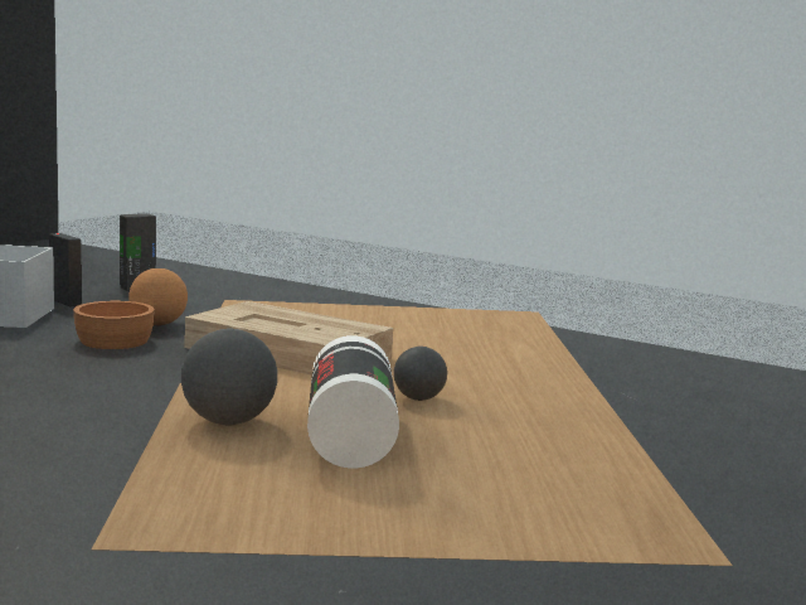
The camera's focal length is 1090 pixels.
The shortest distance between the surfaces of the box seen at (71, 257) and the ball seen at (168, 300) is 8.2 cm.
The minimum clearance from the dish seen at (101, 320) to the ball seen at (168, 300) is 1.0 cm.
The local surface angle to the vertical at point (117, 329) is 6°.
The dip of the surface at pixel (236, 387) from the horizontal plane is 87°.
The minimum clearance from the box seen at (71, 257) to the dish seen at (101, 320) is 10.6 cm.
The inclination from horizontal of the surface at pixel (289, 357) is 90°.
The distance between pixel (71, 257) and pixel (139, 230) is 10.1 cm.
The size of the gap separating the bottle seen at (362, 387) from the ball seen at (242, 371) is 2.3 cm.
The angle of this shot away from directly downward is 78°.
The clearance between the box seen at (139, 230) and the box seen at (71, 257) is 7.0 cm.
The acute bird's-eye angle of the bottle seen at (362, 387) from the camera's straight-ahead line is 4°.
